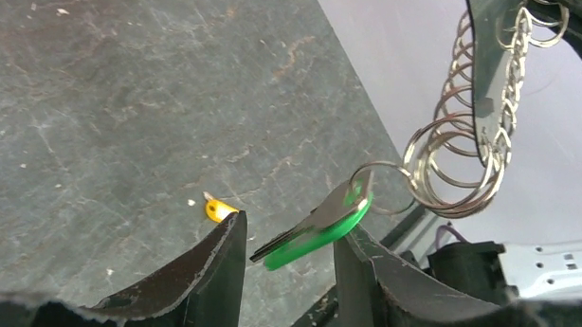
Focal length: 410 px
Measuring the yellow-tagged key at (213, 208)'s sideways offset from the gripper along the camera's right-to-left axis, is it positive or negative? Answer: positive
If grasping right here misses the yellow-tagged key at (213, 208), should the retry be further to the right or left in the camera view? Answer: left
